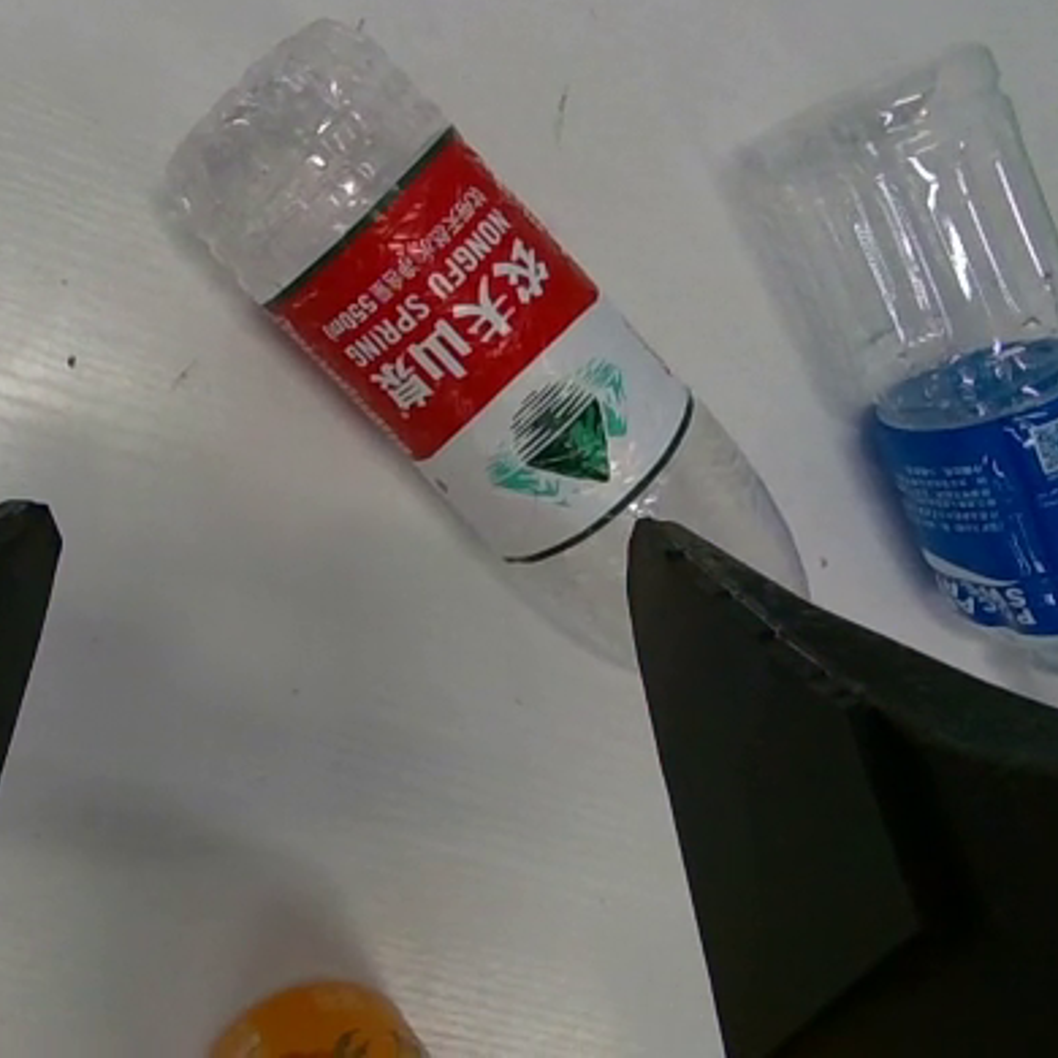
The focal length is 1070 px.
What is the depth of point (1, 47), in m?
0.260
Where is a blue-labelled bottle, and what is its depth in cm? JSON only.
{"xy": [929, 264], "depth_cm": 31.1}
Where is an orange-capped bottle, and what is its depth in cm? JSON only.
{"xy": [332, 1018], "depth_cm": 25.6}
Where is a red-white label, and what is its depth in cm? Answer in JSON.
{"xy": [446, 291], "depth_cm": 22.8}
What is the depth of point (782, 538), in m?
0.266
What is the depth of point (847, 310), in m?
0.336
